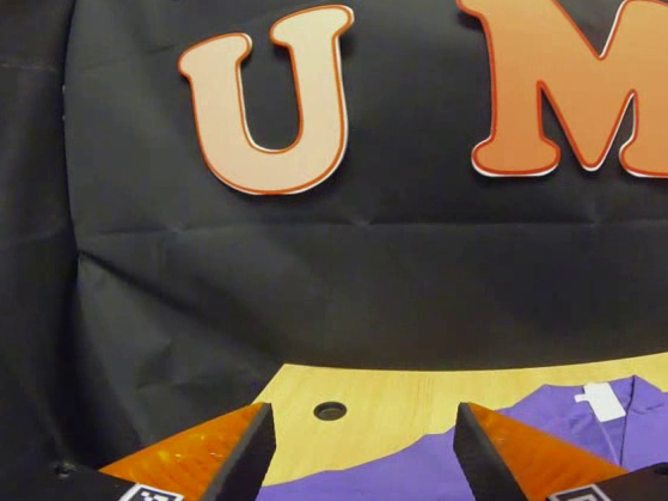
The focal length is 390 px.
Checking: how far is the spot at pixel (526, 75) from my camera right now in cm? 41.5 centimeters
Between the spot at pixel (355, 266) and the spot at pixel (428, 150), what's closest to the camera? the spot at pixel (428, 150)
Say the depth of the spot at pixel (230, 212). In cm, please. 64.2 centimeters
Along the viewing direction, how far away is the spot at pixel (512, 409) in cm? 51.3 centimeters
Let me know the depth of the spot at pixel (317, 230). In cm, please. 61.1 centimeters
